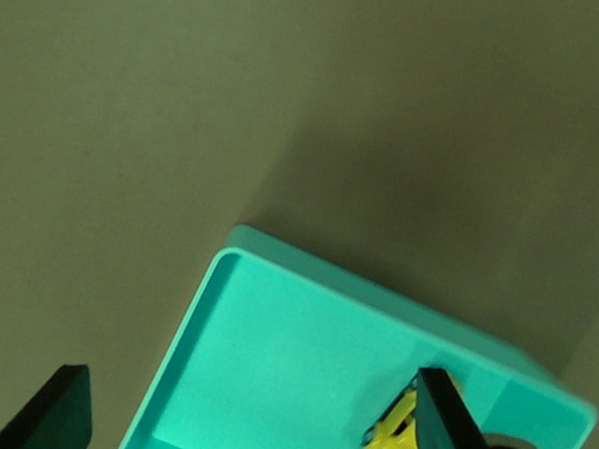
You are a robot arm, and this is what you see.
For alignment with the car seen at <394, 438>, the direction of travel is right.
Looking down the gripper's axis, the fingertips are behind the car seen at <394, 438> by 307 mm.
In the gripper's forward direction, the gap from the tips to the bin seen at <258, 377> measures 311 mm.
